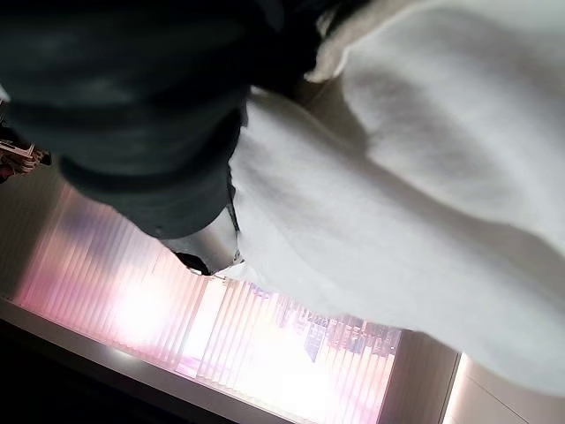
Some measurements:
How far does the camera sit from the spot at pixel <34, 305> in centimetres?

167.5 centimetres

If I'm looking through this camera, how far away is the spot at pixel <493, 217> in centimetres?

6.7 centimetres

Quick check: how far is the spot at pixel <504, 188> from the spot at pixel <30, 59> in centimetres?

9.5 centimetres

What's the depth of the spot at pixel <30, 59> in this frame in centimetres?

4.4 centimetres

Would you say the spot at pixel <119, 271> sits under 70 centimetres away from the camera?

No

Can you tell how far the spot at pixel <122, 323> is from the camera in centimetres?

155.9 centimetres

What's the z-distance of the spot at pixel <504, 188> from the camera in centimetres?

6.3 centimetres

